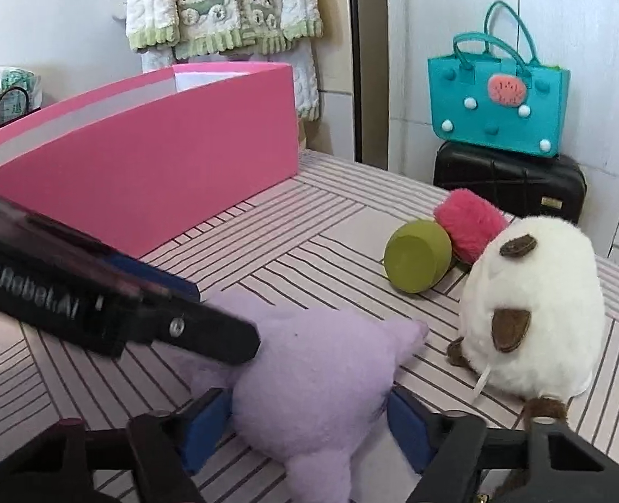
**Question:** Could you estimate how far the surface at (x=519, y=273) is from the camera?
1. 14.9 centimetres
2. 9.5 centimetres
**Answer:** 1.

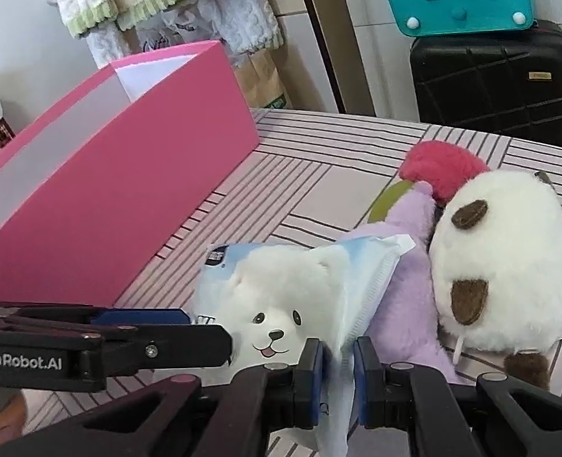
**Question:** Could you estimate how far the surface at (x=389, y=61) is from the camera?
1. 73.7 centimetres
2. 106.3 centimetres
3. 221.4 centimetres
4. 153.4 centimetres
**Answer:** 2.

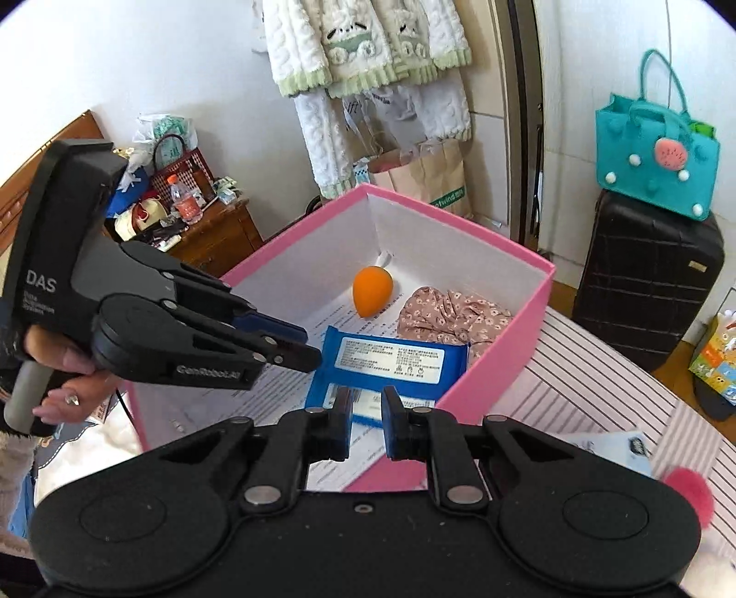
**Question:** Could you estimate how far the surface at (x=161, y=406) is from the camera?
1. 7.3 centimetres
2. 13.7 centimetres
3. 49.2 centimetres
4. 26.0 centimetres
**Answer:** 4.

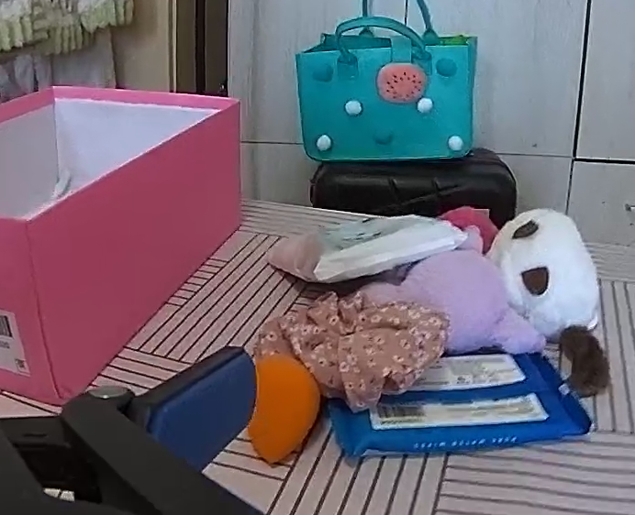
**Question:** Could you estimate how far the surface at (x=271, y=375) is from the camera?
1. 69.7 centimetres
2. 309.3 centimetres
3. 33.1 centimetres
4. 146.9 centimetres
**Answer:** 3.

